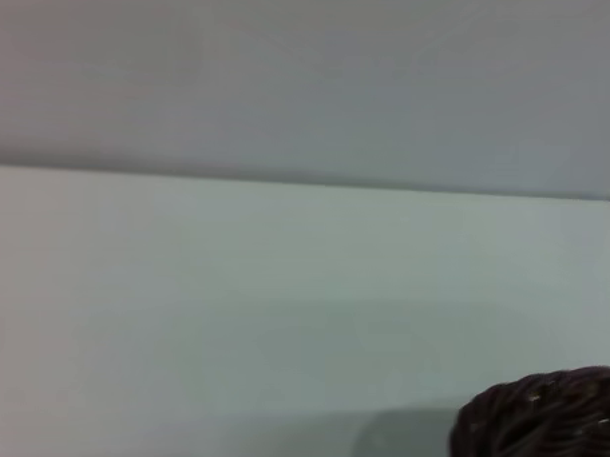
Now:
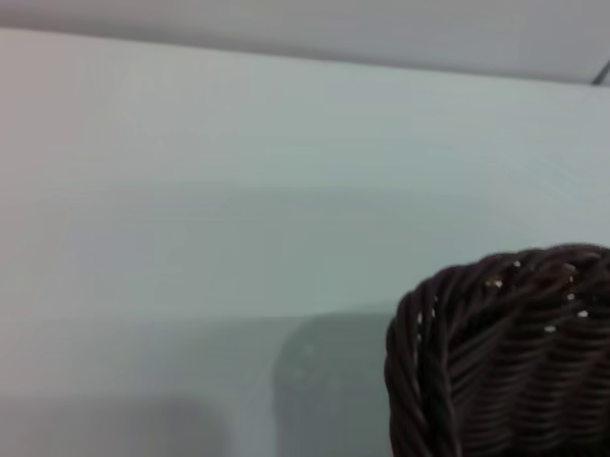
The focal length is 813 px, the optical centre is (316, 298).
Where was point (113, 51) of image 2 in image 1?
[209, 188]
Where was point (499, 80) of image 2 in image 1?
[532, 200]
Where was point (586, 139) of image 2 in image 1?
[609, 250]
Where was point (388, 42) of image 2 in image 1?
[436, 171]
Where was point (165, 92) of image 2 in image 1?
[252, 222]
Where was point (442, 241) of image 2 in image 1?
[486, 344]
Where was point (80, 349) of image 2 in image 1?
[195, 443]
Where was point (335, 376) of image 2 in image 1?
out of view
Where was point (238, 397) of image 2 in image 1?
out of view
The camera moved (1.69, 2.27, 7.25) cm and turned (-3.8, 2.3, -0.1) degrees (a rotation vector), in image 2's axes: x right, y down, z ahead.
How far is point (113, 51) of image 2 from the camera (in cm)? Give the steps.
Match in image 1: (209, 188)
Lens distortion: small
Without the rotation = (209, 188) rotated by (3.8, -2.3, 0.1) degrees = (174, 131)
Shift in y = 131 - 51 = 80 px
Pixels from centre = 131 - 298 = -167 px
Depth = (focal length · move down - pixels from centre · move ahead) / shift = (813 · 2.27 - (-167) · 7.25) / 80 = (1845.51 - (-1210.75)) / 80 = 3056.26 / 80 = 38.2 cm
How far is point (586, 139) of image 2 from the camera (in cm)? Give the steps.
Match in image 1: (609, 250)
Lens distortion: small
Without the rotation = (609, 250) rotated by (3.8, -2.3, 0.1) degrees = (574, 197)
Shift in y = 197 - 139 = 58 px
Pixels from centre = 197 - 298 = -101 px
Depth = (focal length · move down - pixels from centre · move ahead) / shift = (813 · 2.27 - (-101) · 7.25) / 58 = (1845.51 - (-732.25)) / 58 = 2577.76 / 58 = 44.4 cm
